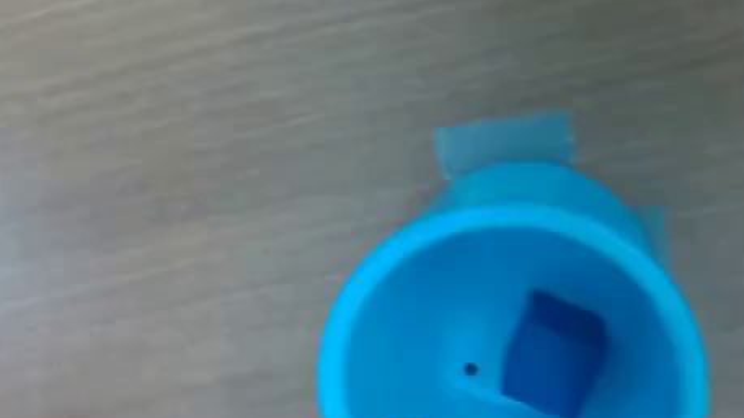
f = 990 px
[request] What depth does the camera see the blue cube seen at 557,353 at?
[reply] roughly 29.9 centimetres
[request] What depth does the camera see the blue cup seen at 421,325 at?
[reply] roughly 31.9 centimetres
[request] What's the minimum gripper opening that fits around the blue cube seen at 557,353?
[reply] roughly 2.9 centimetres
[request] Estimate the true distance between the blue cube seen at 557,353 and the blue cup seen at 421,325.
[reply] roughly 4.7 centimetres
